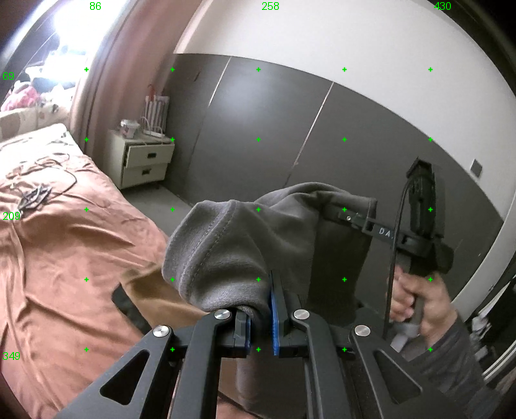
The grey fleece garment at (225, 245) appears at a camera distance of 4.2 in.
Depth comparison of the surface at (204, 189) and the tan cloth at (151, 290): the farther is the surface at (204, 189).
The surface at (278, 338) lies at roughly 2.8 in from the camera.
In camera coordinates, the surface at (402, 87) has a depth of 25.2 in.
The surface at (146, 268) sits 10.8 in from the camera.
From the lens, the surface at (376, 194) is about 34.4 in away.
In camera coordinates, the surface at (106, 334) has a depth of 7.9 in.
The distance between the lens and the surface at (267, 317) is 3.7 in.
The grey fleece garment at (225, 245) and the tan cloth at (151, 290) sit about 8.8 in from each other.
